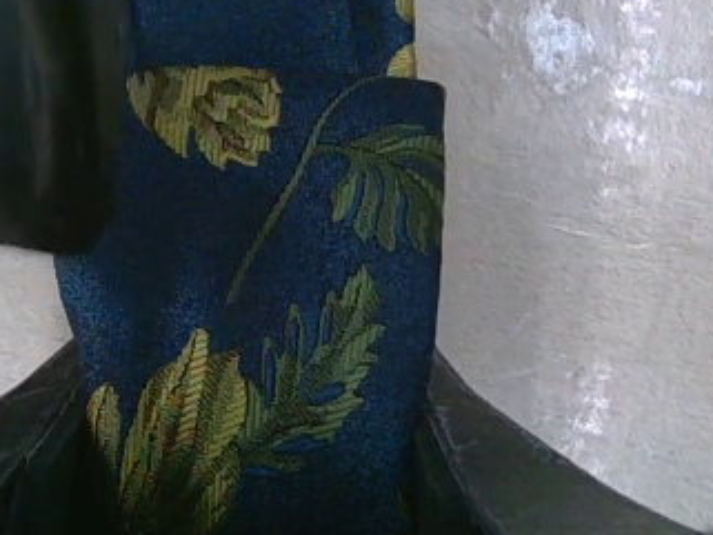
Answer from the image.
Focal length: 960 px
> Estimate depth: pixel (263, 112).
11.7 cm
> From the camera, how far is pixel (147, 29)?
14.3 cm
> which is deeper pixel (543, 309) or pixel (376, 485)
pixel (543, 309)
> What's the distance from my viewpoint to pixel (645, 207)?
16.2 cm
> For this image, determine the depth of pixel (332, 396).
10.9 cm
